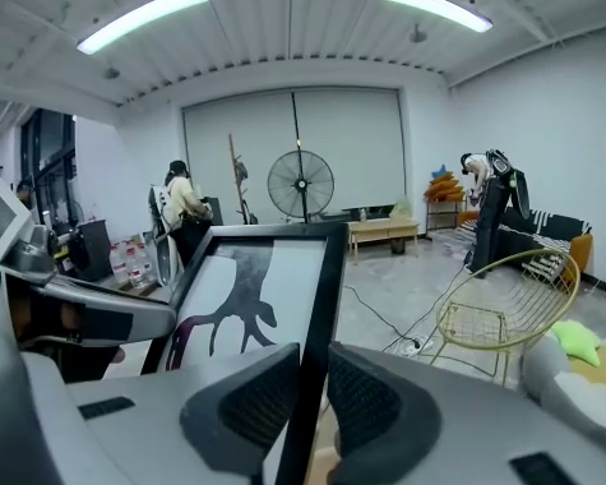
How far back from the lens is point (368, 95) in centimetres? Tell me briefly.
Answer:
The depth of point (368, 95) is 246cm.
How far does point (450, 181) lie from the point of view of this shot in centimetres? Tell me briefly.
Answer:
From the lens, point (450, 181) is about 239cm away.
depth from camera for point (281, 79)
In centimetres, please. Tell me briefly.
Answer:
Seen from the camera, point (281, 79) lies at a depth of 220cm.
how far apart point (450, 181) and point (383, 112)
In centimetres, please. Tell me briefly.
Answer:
Taking depth into account, point (450, 181) and point (383, 112) are 148cm apart.
